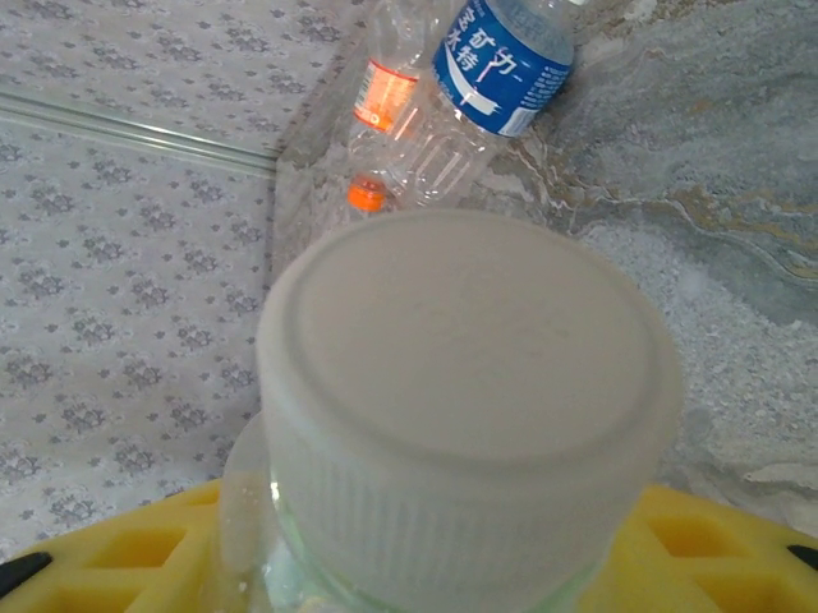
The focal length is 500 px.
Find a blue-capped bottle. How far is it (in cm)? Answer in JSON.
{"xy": [504, 56], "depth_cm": 23.8}
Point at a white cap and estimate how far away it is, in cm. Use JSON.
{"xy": [473, 395], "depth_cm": 5.4}
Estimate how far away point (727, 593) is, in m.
0.062
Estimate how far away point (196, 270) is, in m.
0.759
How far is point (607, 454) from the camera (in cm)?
5.0
